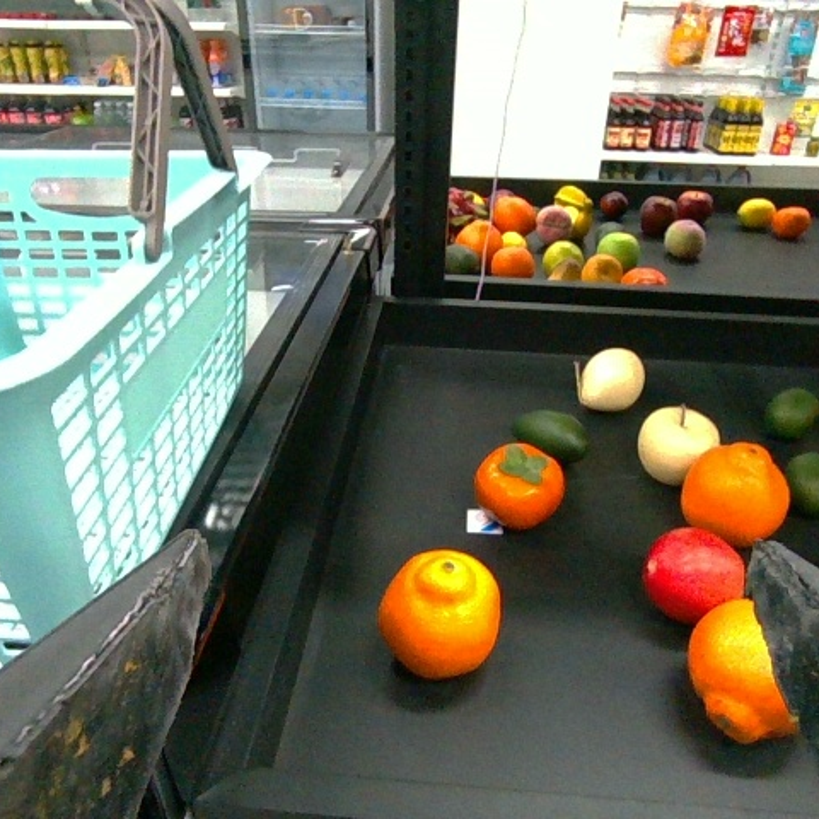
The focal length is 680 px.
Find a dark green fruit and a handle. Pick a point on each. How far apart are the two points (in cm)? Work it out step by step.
Dark green fruit: pixel (557, 434), depth ≈ 73.8 cm
Handle: pixel (166, 41), depth ≈ 30.7 cm
Offset in the image plane ≈ 32.6 cm
Depth offset = 73.8 − 30.7 = 43.1 cm
Total distance = √(offset in the image plane² + depth offset²) = √(32.6² + 43.1²) = 54.0 cm
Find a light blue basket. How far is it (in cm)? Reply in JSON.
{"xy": [55, 371], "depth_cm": 23.8}
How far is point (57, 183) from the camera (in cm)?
50.0
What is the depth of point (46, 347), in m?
0.25
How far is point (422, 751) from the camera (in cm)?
46.9
